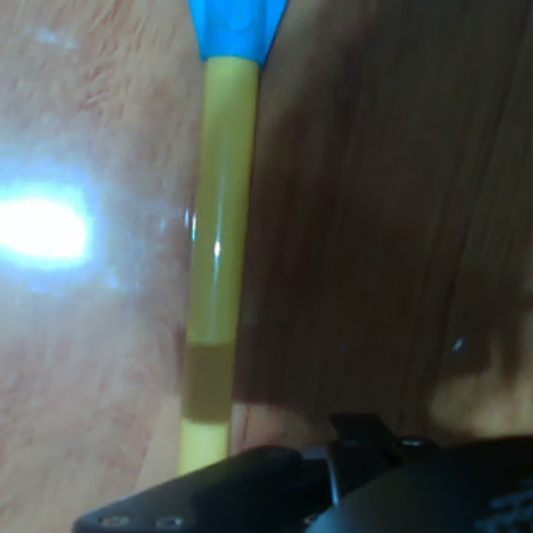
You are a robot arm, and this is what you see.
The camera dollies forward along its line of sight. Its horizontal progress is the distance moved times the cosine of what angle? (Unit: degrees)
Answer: 78°
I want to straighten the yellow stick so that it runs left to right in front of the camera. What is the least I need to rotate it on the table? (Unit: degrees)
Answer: 85°
